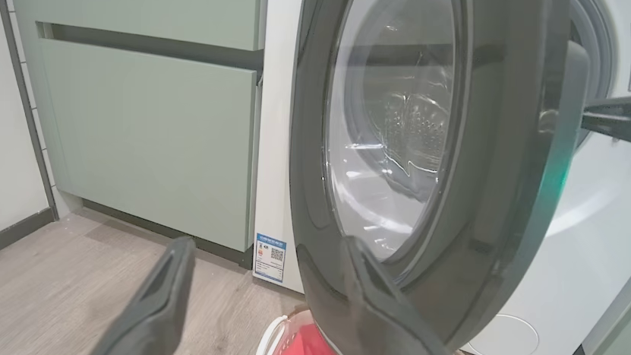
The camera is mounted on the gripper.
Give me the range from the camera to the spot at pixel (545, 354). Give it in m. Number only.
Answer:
0.649
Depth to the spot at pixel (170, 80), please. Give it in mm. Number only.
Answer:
677
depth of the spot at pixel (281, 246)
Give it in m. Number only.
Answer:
0.750
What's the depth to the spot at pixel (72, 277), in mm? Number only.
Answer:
783
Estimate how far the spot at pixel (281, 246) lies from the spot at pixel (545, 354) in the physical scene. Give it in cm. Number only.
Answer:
50.2
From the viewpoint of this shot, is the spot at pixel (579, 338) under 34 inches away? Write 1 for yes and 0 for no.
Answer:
1
